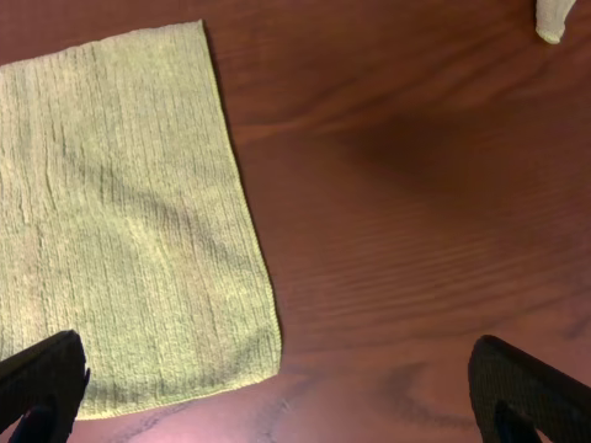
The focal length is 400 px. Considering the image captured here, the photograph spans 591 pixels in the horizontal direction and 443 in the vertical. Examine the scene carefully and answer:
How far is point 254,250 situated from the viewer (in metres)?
0.30

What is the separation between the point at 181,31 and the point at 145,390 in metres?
0.29

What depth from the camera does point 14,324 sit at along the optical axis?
0.957 feet

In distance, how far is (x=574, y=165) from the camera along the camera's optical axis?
301 mm

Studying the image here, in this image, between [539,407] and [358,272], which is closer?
[539,407]

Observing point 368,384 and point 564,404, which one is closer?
point 564,404

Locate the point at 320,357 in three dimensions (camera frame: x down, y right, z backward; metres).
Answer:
(0.097, 0.018, -0.286)

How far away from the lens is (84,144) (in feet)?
1.04

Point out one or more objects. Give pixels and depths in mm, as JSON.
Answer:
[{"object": "cloth", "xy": [68, 211], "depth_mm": 308}]

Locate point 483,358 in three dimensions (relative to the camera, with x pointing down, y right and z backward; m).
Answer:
(0.032, 0.043, -0.094)

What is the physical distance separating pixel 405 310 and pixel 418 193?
8.6 cm

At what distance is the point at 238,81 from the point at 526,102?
0.22 m

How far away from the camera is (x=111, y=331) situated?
292mm

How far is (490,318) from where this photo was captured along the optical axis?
0.938 feet

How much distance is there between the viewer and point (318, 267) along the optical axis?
0.30m

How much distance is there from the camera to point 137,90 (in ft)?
1.06

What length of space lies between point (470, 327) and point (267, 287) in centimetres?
14.5

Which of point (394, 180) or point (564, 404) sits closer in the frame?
point (564, 404)
